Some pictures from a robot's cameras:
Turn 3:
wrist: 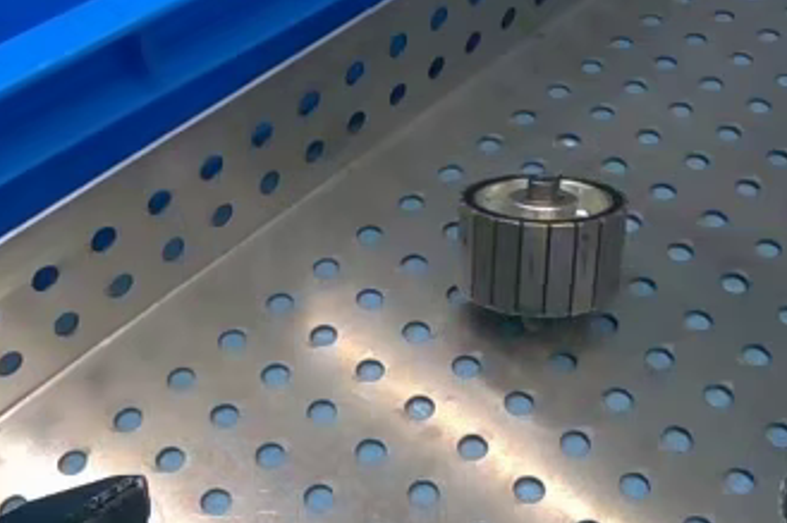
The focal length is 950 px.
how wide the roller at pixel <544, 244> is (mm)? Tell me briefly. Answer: The roller at pixel <544, 244> measures 36 mm across.
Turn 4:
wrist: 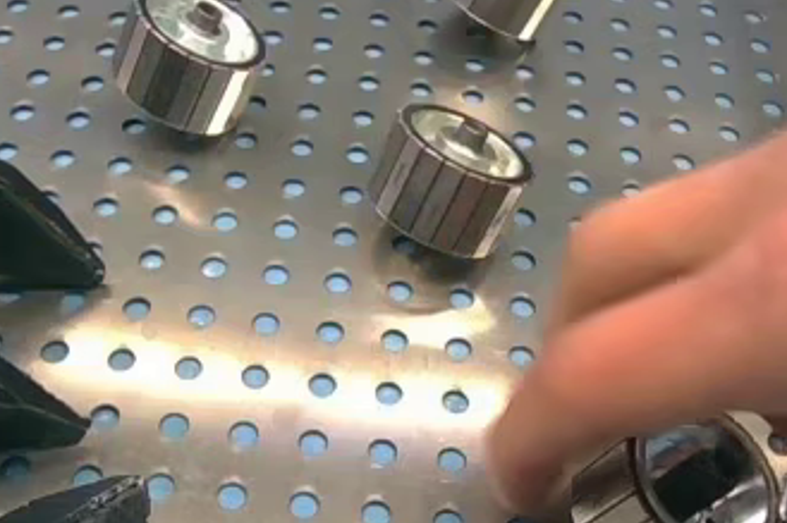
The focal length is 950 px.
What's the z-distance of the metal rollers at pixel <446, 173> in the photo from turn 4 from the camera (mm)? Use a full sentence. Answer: Measured from the camera, the metal rollers at pixel <446, 173> in the photo from turn 4 is 216 mm away.
